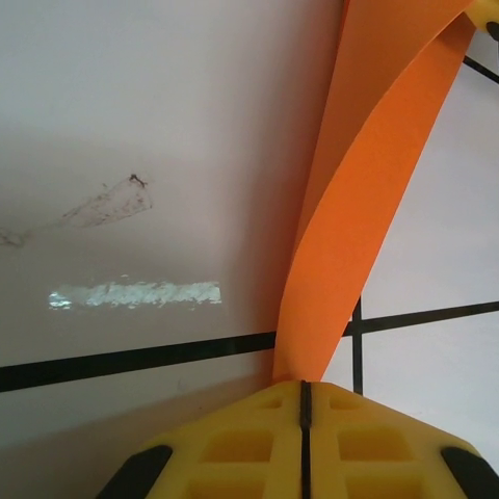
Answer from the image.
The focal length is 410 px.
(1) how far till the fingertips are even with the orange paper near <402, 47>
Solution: For the fingertips to be even with the orange paper near <402, 47>, the arm must advance 1.7 inches.
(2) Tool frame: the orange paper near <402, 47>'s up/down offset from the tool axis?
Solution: In the wrist camera image, the vertical offset of the orange paper near <402, 47> from the gripper's pointing line is 2.9 inches up.
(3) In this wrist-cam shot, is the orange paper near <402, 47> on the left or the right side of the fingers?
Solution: To grasp the orange paper near <402, 47>, the jaws have to slide right.
